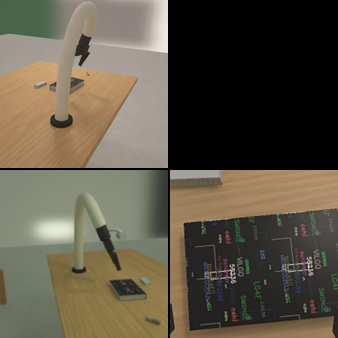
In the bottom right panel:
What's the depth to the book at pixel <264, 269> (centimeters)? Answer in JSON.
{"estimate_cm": 23.1}
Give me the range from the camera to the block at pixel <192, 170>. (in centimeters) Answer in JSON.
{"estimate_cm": 27.1}
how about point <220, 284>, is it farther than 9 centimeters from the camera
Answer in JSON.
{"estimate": true}
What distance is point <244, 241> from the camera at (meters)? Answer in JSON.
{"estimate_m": 0.239}
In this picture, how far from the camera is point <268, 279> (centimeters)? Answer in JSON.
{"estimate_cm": 22.8}
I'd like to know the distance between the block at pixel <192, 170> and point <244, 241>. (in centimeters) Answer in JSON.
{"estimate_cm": 11.1}
